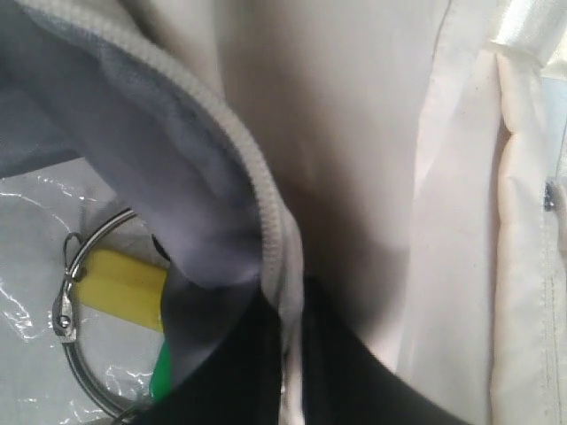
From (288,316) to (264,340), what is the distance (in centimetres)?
1.6

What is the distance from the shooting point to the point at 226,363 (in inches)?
2.99

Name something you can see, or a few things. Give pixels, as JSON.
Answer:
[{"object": "key tags", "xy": [125, 283]}]

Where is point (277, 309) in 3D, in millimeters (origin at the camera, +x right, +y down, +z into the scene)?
(-1, 26, 97)

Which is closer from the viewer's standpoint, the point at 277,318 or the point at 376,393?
the point at 376,393

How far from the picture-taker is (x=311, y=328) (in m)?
0.089

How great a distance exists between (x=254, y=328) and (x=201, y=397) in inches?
0.94

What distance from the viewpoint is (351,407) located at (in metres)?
0.063

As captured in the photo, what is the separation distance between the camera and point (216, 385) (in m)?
0.069

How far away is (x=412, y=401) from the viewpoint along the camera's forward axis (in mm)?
64

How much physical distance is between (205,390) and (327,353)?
0.076 ft

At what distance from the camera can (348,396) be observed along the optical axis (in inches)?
2.59

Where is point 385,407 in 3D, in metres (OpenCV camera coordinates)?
(0.015, 0.031, 0.063)

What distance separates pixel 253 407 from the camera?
64mm

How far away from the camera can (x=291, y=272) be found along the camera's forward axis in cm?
10.3
